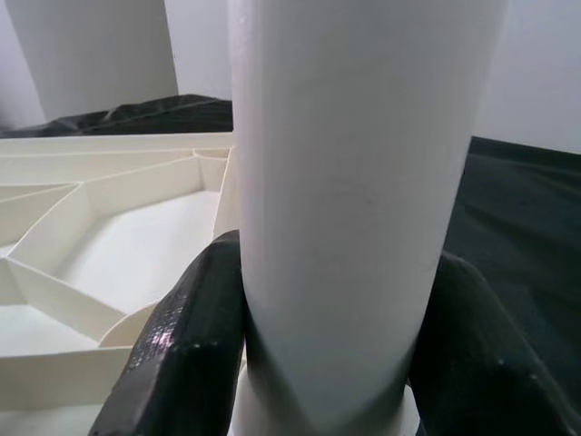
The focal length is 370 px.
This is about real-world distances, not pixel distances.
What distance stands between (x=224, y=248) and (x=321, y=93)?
39mm

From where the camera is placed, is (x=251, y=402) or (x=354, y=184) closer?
(x=354, y=184)

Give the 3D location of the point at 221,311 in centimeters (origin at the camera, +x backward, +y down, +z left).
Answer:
(-6.1, 1.6, 1.1)

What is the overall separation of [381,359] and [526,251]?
27.4cm

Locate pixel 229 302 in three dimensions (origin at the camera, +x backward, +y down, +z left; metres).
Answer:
(-0.063, 0.015, 0.010)

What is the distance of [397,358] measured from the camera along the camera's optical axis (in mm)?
63

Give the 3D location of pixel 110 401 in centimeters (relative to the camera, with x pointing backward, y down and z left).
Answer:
(-5.5, 2.8, 2.7)

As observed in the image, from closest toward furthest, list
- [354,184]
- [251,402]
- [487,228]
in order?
[354,184] → [251,402] → [487,228]

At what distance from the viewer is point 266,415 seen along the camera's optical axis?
7.0cm

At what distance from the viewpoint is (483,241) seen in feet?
0.965

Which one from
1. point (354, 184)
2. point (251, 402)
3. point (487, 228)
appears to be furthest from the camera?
point (487, 228)

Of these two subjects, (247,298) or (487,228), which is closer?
(247,298)

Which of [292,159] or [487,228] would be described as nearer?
[292,159]

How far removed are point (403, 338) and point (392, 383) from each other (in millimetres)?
10

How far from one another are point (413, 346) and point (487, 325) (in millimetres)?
13

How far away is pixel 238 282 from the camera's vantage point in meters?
0.068

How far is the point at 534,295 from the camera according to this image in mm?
233

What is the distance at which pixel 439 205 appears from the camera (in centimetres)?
5.5

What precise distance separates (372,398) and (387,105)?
4.9 centimetres

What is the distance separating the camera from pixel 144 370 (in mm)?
56

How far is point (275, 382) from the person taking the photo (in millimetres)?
65

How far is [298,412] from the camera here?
0.066 meters

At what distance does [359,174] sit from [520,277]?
0.828 ft
